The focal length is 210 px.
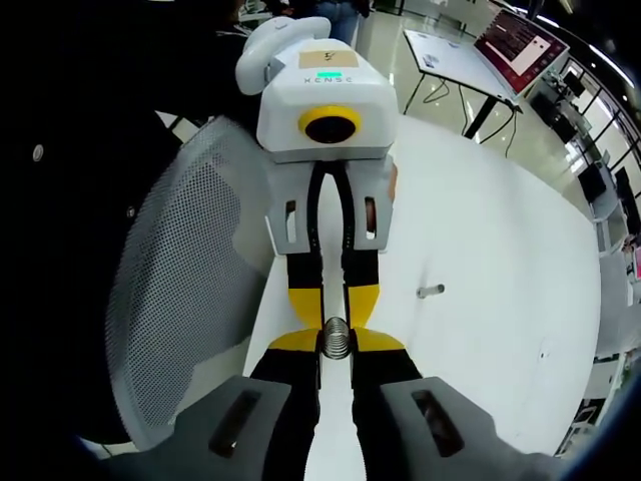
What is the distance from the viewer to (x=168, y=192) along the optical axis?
6.46 inches

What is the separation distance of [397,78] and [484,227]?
7.319 feet

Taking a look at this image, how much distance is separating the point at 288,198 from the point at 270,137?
44 mm

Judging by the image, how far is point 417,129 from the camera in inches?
15.64

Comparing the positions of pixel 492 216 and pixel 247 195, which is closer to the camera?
pixel 247 195

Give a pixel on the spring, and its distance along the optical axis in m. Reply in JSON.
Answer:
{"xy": [336, 338], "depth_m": 0.109}

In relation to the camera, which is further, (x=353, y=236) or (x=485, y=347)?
(x=485, y=347)

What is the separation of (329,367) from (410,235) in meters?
0.224

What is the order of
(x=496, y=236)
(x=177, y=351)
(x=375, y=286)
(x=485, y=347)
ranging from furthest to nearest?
(x=496, y=236), (x=485, y=347), (x=177, y=351), (x=375, y=286)

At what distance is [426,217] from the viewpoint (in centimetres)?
32.2

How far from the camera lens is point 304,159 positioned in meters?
0.121

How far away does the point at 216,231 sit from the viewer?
9.09 inches

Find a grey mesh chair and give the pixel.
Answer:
(171, 301)

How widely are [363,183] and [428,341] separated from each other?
0.252m

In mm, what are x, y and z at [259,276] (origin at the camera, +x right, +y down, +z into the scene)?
(-107, 62, 315)

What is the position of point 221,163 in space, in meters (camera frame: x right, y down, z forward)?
(-0.123, -0.084, 0.212)

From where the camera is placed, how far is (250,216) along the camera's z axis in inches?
10.88

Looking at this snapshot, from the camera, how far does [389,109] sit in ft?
0.246

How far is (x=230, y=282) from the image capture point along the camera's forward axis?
262 millimetres
